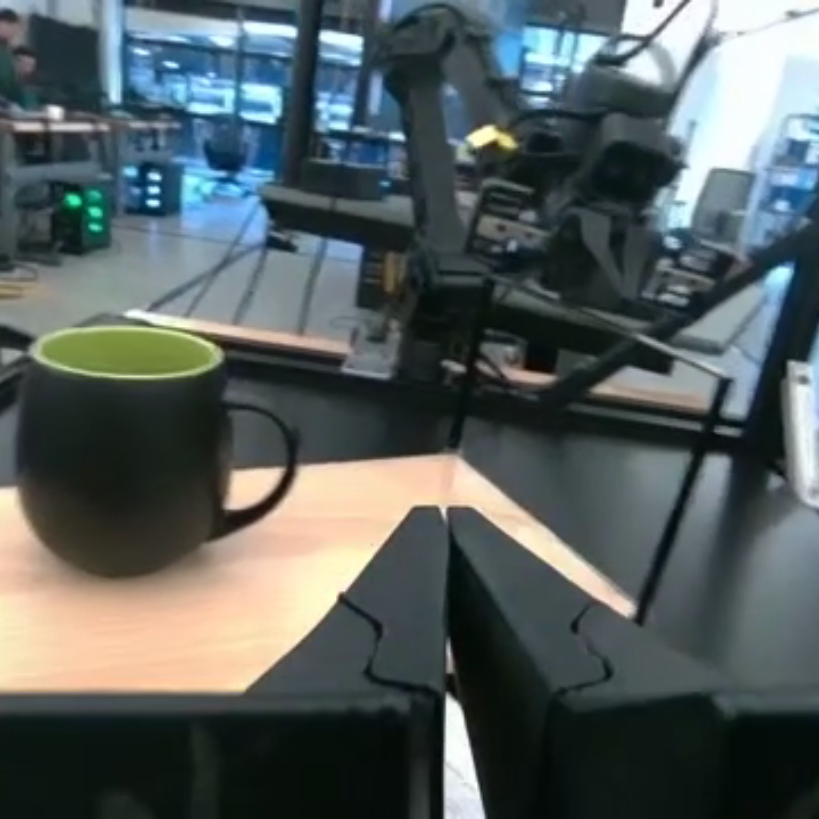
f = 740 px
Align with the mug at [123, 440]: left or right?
Left.
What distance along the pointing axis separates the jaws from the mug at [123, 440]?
~199 millimetres.
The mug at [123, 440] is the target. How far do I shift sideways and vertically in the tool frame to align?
121 millimetres to the left and 63 millimetres down.
